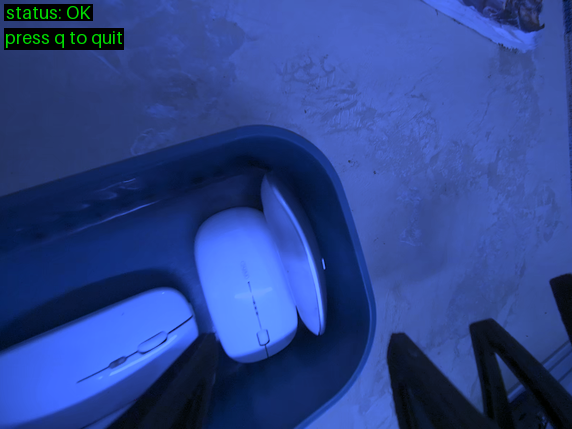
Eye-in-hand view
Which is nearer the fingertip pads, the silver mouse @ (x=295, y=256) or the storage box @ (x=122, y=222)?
the silver mouse
